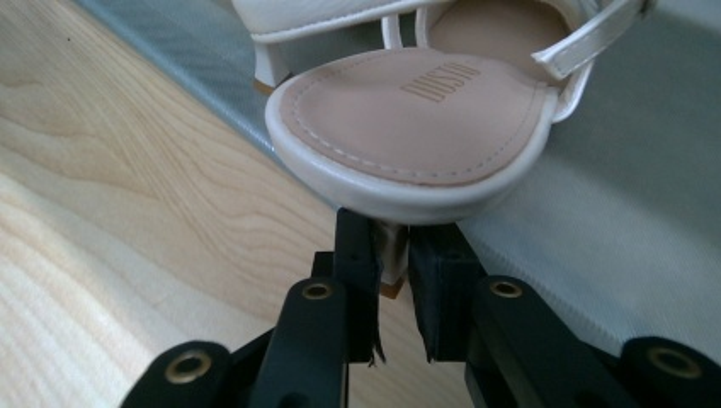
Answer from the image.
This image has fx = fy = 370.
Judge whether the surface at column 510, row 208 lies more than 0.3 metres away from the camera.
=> Nope
